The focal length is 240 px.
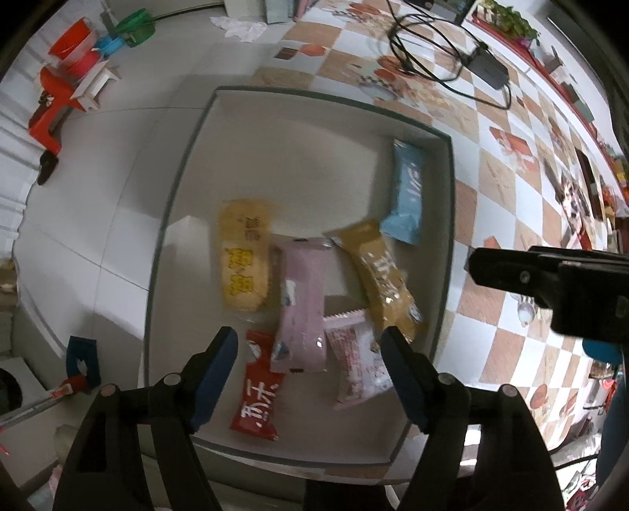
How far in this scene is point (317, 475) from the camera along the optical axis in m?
0.181

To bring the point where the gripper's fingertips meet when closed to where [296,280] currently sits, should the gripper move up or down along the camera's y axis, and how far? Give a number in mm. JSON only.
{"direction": "up", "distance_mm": 26}

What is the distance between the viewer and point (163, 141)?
78.2 cm

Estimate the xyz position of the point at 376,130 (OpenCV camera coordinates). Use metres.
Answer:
(0.061, -0.126, 0.189)

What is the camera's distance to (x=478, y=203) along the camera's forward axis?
0.678 feet

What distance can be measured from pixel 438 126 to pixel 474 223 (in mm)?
115

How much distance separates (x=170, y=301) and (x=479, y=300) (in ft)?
0.958

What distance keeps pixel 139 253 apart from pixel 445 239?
3.112 ft

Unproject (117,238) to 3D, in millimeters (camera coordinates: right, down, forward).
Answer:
(-780, -119, 749)

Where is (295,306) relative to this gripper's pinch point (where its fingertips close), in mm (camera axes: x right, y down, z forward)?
(-10, -8, 39)

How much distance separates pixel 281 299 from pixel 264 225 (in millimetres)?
56

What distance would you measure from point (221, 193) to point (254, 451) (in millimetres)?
214

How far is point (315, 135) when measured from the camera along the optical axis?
19.3 centimetres

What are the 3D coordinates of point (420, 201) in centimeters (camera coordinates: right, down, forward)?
(9.5, -5.7, 18.6)

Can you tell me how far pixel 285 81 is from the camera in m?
0.200

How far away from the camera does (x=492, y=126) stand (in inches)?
8.36

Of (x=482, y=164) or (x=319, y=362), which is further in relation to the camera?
(x=482, y=164)

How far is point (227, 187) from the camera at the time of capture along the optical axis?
0.186 m

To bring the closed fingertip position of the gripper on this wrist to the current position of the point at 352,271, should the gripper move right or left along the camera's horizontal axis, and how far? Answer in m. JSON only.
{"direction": "right", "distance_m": 0.034}

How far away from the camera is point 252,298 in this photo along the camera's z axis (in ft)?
0.560

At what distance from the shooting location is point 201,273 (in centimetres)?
18.2

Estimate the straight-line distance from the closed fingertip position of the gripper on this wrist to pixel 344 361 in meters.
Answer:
0.056

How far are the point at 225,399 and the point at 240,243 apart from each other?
5.25 inches
